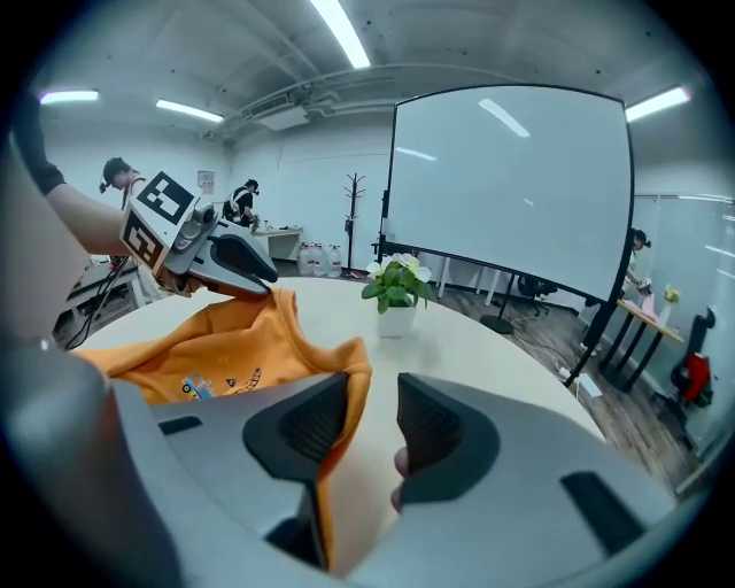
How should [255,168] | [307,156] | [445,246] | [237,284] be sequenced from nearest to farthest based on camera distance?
[237,284] < [445,246] < [307,156] < [255,168]

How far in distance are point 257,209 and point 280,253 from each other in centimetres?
122.1

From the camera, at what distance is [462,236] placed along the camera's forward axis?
0.745m

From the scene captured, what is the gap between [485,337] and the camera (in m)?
0.332

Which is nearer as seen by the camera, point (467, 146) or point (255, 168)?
point (467, 146)

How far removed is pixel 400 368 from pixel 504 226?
29.24 inches

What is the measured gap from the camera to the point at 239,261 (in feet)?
0.668

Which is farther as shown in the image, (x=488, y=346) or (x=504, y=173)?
(x=504, y=173)

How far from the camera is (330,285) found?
0.546m

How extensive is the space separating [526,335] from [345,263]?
116.81 inches

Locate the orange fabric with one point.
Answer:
(307, 358)

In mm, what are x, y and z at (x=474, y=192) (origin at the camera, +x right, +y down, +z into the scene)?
(456, -442, 651)

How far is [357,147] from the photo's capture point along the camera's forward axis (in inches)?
98.35

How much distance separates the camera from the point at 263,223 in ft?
10.498

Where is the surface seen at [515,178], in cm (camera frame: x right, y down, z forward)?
(58.6, -46.4, 51.9)

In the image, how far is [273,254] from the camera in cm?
358.2

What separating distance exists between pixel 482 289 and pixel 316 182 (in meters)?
3.616

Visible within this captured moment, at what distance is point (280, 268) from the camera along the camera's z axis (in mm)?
3233
